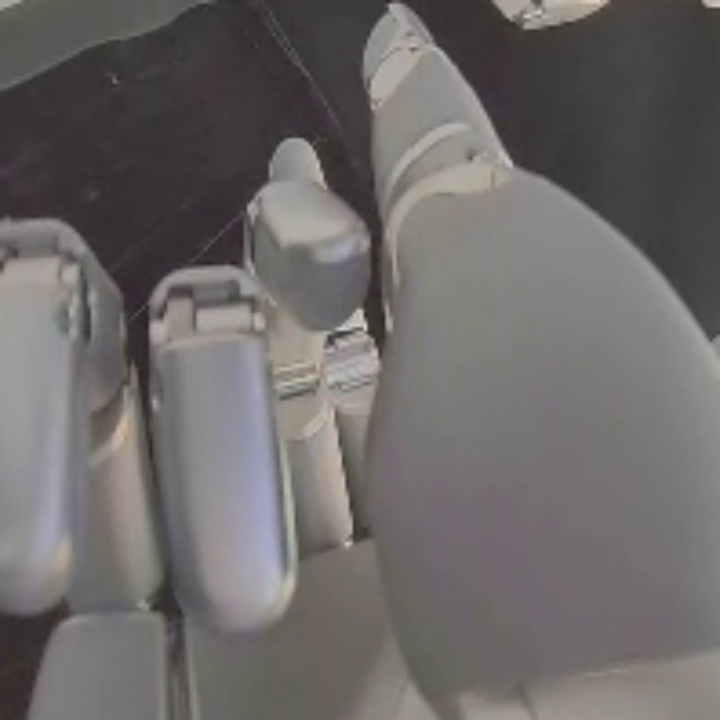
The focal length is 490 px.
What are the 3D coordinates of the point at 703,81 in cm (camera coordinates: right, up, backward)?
(75.4, 47.1, -82.7)

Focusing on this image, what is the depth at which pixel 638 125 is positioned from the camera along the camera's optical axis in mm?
913

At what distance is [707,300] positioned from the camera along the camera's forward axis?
1.04m

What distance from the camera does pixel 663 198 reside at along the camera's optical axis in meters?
0.96

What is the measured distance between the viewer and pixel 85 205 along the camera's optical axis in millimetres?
746

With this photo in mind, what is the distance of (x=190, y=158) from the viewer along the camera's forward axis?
0.85m

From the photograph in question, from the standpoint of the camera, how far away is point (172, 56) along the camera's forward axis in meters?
0.82

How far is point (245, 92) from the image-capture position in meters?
0.92

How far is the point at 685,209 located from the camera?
0.96 m

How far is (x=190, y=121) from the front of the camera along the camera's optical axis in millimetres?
852
